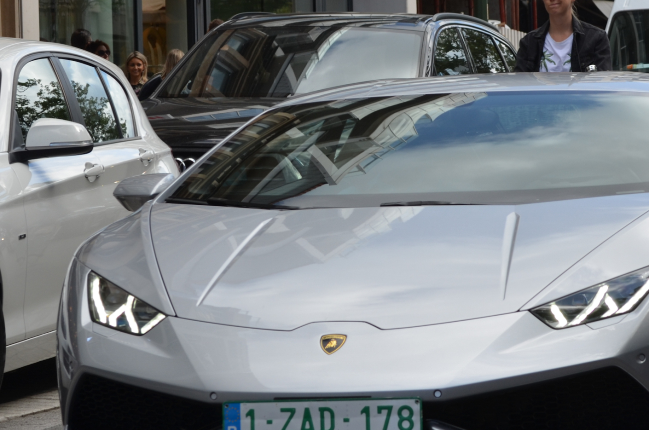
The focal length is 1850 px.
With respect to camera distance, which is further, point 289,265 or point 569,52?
point 569,52

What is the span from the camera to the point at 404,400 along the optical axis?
16.5 feet

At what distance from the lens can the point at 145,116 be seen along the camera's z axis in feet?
33.1

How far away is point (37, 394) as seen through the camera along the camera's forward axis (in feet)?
28.5

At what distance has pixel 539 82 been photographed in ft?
22.3

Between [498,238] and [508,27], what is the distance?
91.6 ft

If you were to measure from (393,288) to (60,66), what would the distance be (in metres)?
4.24

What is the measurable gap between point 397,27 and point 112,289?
8.33m

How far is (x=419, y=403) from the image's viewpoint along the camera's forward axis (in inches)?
197

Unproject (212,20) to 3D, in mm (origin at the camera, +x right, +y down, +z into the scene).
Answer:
(-1276, -2222, 21189)

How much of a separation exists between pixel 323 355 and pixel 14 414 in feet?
10.5

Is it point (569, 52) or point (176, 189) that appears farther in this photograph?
point (569, 52)

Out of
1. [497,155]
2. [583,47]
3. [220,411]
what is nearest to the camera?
[220,411]

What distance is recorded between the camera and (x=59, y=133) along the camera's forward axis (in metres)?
8.03

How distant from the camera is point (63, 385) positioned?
5.56 metres

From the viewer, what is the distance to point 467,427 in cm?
507

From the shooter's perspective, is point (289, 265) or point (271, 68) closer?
point (289, 265)

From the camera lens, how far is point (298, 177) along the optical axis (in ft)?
20.6

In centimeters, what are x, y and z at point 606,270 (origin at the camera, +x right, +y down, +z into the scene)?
(81, 16, 528)

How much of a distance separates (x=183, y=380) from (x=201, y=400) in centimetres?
7

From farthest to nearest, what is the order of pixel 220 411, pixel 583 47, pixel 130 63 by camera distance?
pixel 130 63 > pixel 583 47 > pixel 220 411

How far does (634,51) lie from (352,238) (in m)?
13.3

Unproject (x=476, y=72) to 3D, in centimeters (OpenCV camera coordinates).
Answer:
(115, -109, 1401)
